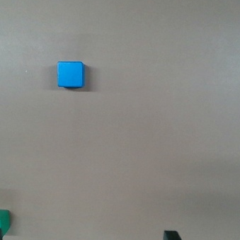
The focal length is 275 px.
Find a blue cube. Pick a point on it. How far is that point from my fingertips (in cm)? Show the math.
Where the fingertips would meet: at (85, 237), depth ≈ 16.4 cm
Blue cube: at (71, 74), depth ≈ 54.0 cm
Forward = object depth - fingertip depth = 54.0 - 16.4 = 37.6 cm
Right of the fingertips ≈ -5.3 cm
Down from the fingertips ≈ -18.4 cm
Total distance = √(forward² + right² + down²) = √(37.6² + (-5.3)² + (-18.4)²) = 42.2 cm
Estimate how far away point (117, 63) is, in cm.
58.5
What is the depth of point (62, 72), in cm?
54.0
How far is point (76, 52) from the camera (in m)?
0.584
